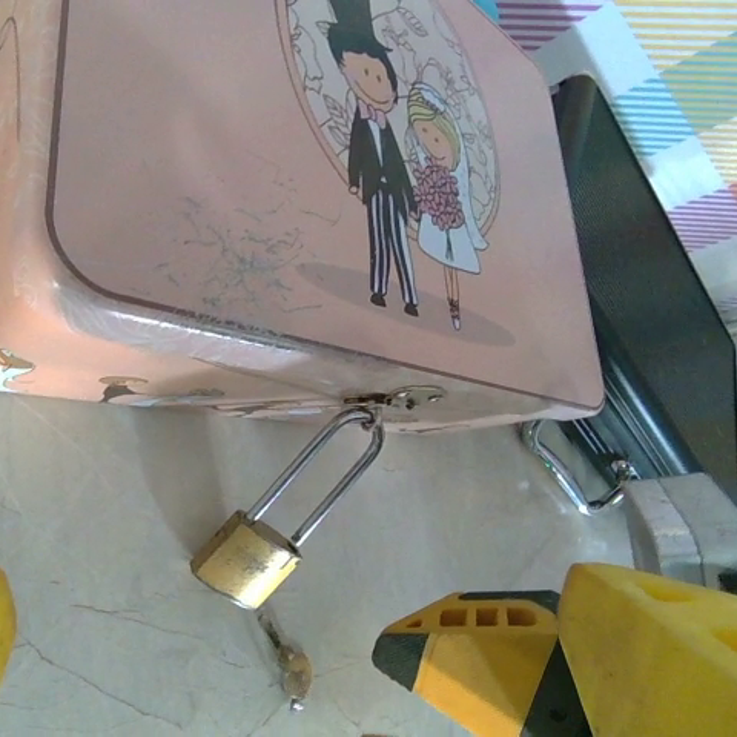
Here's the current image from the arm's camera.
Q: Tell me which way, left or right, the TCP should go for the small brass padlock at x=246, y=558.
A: Left, I think.
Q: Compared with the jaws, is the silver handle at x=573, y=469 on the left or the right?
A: Should be right.
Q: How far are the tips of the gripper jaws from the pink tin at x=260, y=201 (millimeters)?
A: 93 mm, roughly.
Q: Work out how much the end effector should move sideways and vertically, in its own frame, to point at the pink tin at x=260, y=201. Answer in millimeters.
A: The sideways and vertical offset from the gripper's axis to the pink tin at x=260, y=201 is 5 mm to the left and 45 mm up.
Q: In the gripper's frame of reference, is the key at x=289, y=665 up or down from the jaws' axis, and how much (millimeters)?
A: I'd say 126 mm down.
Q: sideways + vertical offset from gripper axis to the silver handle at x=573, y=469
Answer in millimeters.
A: To line the gripper up with the silver handle at x=573, y=469 in its own frame, it should move 201 mm to the right and 169 mm down.
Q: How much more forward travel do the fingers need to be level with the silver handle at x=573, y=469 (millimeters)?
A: 271 mm in the pointing direction.
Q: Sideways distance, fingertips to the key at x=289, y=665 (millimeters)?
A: 3 mm to the right or so.
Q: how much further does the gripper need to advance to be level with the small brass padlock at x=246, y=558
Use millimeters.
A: That'd be 84 mm.
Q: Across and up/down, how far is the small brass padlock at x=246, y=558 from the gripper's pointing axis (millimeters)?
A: Go 12 mm to the left and 71 mm down.
